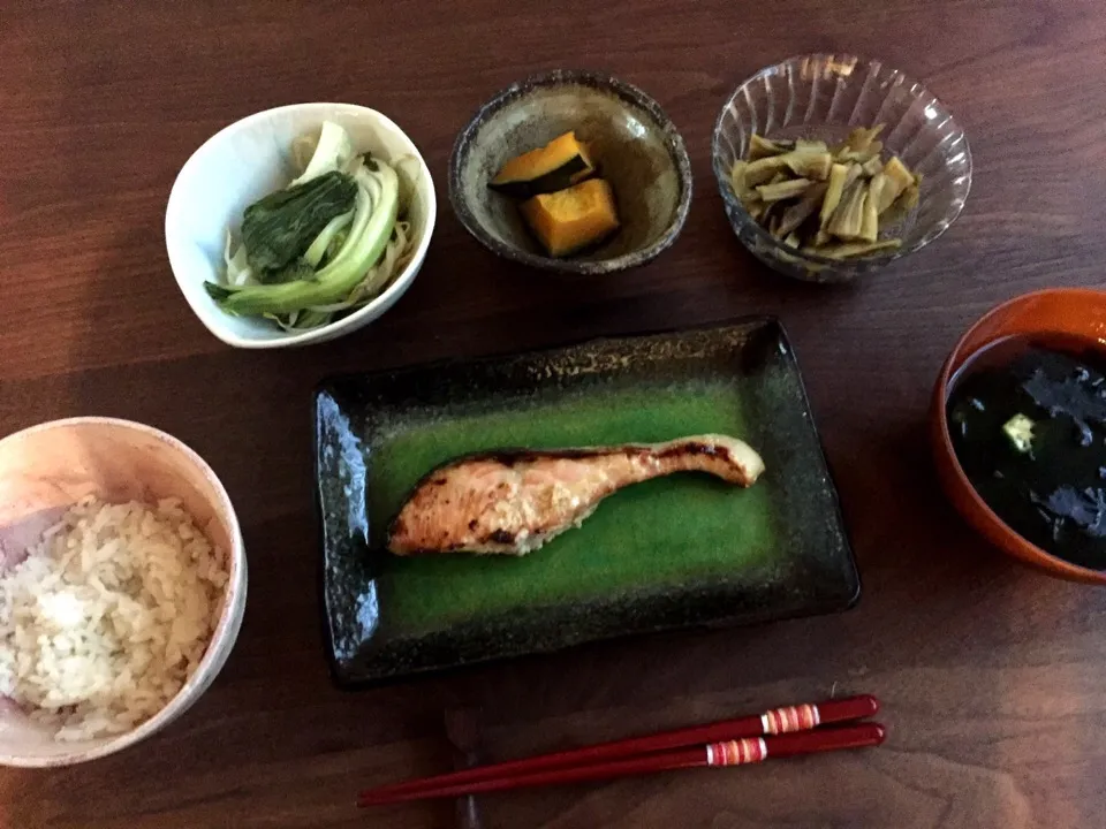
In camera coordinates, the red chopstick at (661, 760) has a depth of 46.4 centimeters.
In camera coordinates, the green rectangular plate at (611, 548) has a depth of 50.2 centimeters.
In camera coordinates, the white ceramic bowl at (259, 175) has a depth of 52.8 centimeters.
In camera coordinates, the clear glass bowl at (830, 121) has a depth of 57.0 centimeters.
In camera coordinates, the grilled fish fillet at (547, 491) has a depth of 49.1 centimeters.
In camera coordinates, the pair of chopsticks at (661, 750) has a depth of 46.7 centimeters.
